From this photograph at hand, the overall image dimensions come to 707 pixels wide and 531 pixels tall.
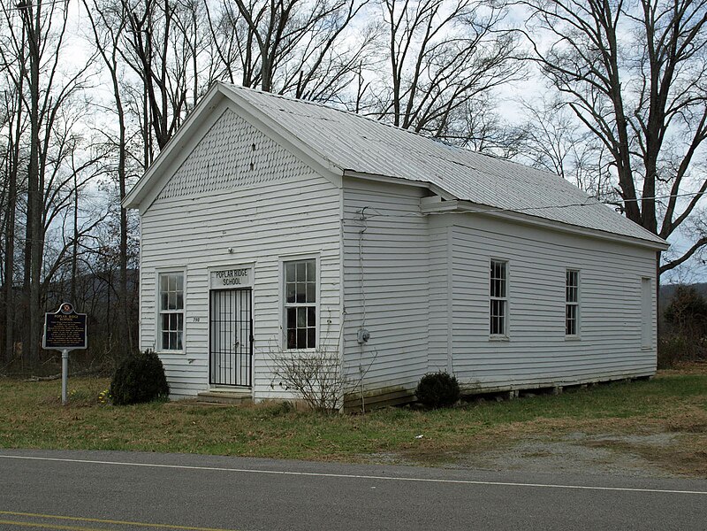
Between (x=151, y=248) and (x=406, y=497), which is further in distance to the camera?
(x=151, y=248)

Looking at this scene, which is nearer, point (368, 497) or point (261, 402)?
point (368, 497)

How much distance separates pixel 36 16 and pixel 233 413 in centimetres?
2230

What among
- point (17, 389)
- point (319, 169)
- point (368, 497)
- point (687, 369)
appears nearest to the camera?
point (368, 497)

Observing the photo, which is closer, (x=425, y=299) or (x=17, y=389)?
(x=425, y=299)

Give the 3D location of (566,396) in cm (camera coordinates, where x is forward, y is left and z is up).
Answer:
(1986, -494, -302)

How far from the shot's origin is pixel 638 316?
2484cm

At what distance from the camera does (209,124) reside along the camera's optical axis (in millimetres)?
18156

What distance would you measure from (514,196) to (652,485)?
40.3ft

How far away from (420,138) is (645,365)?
9679 millimetres

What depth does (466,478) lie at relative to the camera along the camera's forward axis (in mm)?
9648

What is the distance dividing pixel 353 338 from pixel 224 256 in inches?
145

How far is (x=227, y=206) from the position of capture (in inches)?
695

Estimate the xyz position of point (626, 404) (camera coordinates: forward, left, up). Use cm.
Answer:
(1766, -562, -285)

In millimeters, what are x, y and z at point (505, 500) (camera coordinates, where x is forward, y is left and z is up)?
(8164, -1443, -2235)

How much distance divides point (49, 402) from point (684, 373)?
67.6 ft

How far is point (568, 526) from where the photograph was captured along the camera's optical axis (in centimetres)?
705

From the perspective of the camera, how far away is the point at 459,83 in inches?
1435

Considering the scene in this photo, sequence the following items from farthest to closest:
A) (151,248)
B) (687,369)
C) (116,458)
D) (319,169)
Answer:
(687,369)
(151,248)
(319,169)
(116,458)

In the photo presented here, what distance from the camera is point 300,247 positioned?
16.2m

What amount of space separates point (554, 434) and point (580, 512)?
5.86 m

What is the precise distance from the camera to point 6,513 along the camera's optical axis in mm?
7766

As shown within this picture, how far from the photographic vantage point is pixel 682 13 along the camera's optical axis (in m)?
33.1
